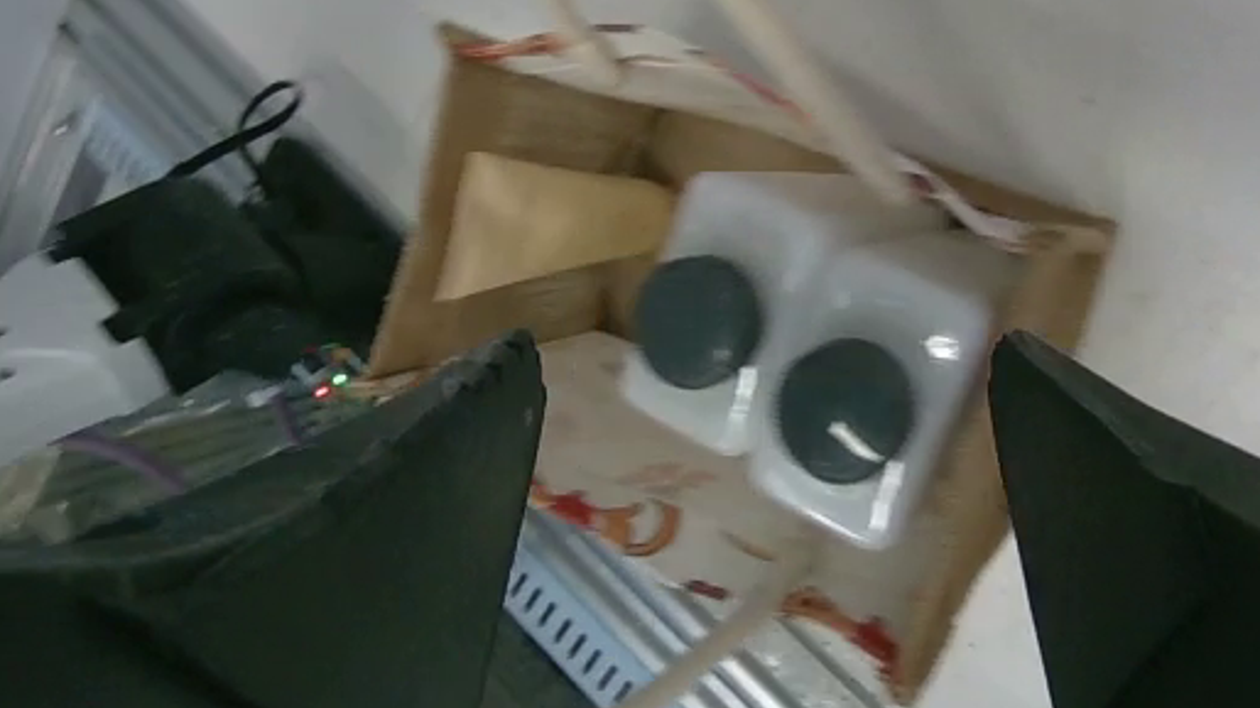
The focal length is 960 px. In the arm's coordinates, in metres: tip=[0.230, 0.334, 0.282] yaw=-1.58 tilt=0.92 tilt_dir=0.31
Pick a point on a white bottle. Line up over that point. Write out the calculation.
White bottle: pixel (866, 383)
Spot straight below the gripper: (924, 298)
Gap right in the image: about -0.011 m
Gap up in the image: about -0.020 m
Image right, in the arm's axes = (cos(yaw), sin(yaw)) = (cos(-1.58), sin(-1.58)) = (-0.009, -1.000)
Image up, in the arm's axes = (-sin(yaw), cos(yaw)) = (1.000, -0.009)
Move = gap right * image right + gap up * image up = -0.011 * (-0.009, -1.000) + (-0.020) * (1.000, -0.009) = (-0.020, 0.011) m
Target = tip + move = (0.230, 0.334) + (-0.020, 0.011) = (0.210, 0.345) m
Distance to move = sqrt((-0.020)^2 + 0.011^2) = 0.023 m
Already lined up (within 0.02 m)? 0.023 >= 0.02, so no
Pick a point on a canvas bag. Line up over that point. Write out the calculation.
Canvas bag: pixel (660, 84)
Spot straight below the gripper: (924, 298)
Gap right in the image: about -0.108 m
Gap up in the image: about 0.067 m
Image right, in the arm's axes = (cos(yaw), sin(yaw)) = (cos(-1.58), sin(-1.58)) = (-0.009, -1.000)
Image up, in the arm's axes = (-sin(yaw), cos(yaw)) = (1.000, -0.009)
Move = gap right * image right + gap up * image up = -0.108 * (-0.009, -1.000) + 0.067 * (1.000, -0.009) = (0.068, 0.107) m
Target = tip + move = (0.230, 0.334) + (0.068, 0.107) = (0.298, 0.441) m
Distance to move = sqrt(0.068^2 + 0.107^2) = 0.127 m
Already lined up (within 0.02 m)? 0.127 >= 0.02, so no
